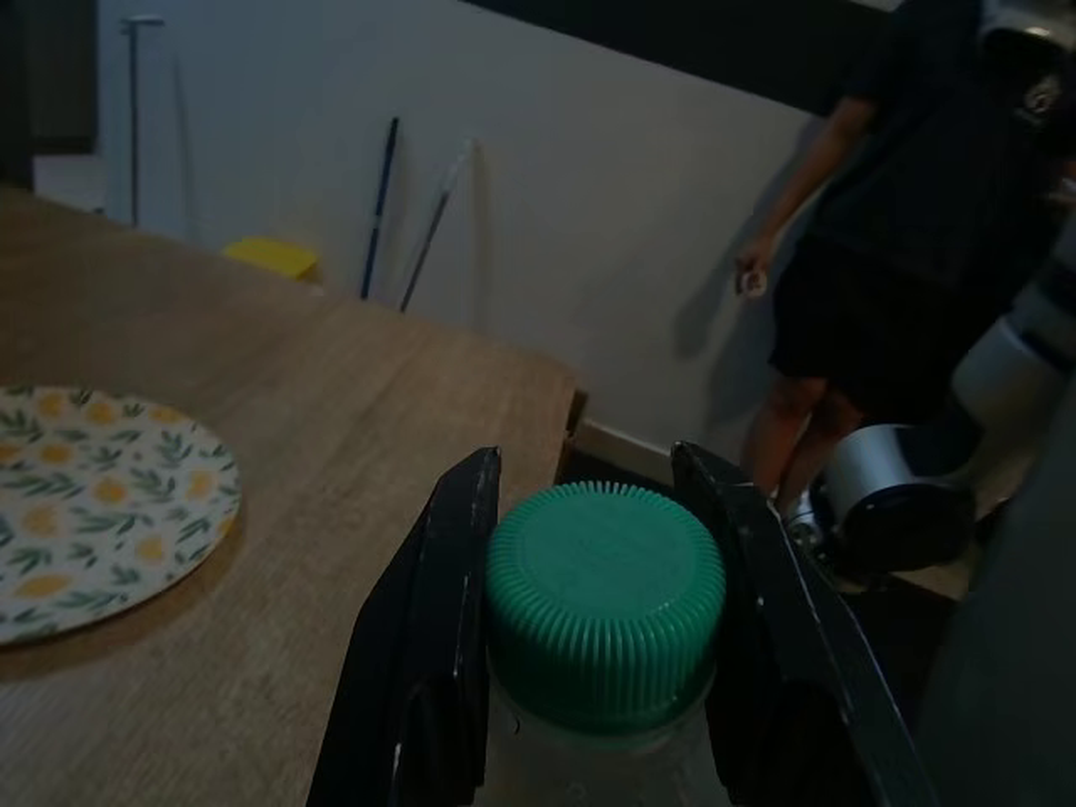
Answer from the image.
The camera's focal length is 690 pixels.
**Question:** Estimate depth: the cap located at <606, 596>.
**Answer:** about 2.8 in

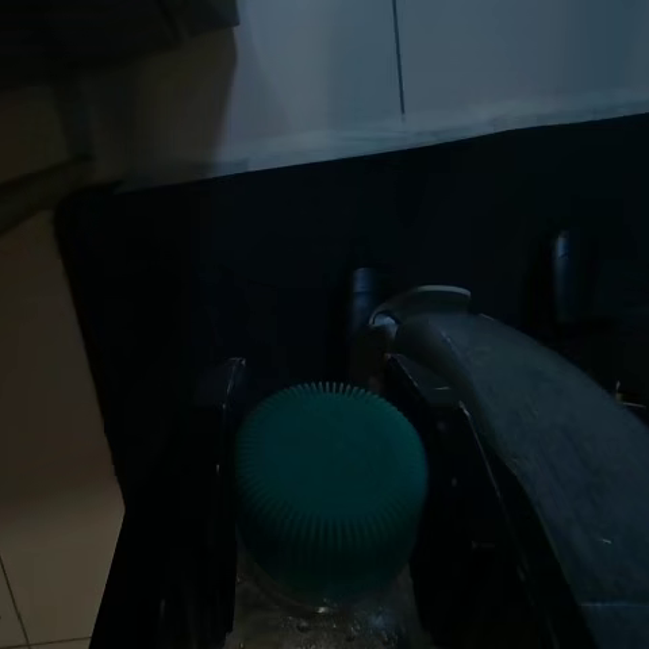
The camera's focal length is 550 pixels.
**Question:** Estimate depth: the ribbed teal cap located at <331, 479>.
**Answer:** about 2.9 in

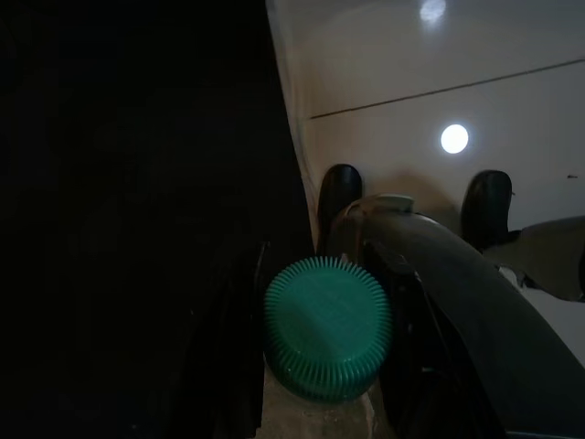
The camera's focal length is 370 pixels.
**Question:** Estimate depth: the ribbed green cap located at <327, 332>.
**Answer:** about 3.0 in

